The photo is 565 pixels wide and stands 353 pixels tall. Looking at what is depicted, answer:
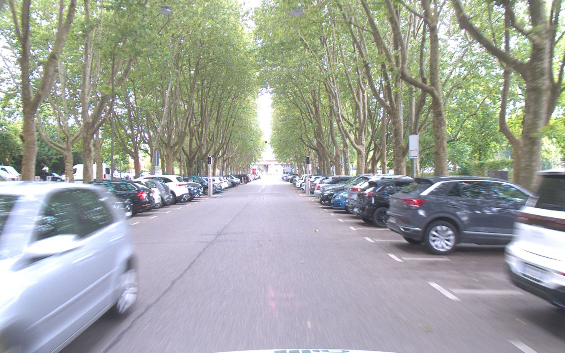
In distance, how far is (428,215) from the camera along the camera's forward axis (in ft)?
30.9

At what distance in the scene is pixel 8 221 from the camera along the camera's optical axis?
4.83 meters

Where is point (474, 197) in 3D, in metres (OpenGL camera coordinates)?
(3.75, -0.45, -9.50)

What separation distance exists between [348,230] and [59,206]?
30.8ft

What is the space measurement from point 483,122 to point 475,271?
5117 centimetres

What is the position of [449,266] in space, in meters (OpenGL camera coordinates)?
(2.82, -1.53, -8.23)

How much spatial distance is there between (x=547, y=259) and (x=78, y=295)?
429 cm

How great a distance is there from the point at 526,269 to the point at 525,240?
0.40 meters

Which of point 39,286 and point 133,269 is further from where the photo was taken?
point 133,269

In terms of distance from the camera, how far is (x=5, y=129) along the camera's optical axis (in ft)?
211

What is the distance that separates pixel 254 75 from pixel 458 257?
231 ft

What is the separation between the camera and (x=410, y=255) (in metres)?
9.27

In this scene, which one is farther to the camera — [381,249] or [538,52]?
[538,52]

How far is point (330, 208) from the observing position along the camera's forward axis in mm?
22262

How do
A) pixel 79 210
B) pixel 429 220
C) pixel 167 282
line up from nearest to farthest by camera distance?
pixel 79 210, pixel 167 282, pixel 429 220

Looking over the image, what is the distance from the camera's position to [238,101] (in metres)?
76.4

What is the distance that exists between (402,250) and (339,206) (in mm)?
9881

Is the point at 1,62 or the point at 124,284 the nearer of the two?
the point at 124,284

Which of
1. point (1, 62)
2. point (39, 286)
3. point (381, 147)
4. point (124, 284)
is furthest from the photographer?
point (381, 147)

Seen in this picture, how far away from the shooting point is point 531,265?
4.98 m

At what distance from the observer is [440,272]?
752 centimetres

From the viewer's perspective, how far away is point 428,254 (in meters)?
9.30

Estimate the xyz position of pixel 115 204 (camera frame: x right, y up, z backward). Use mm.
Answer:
(-1982, -337, -5473)
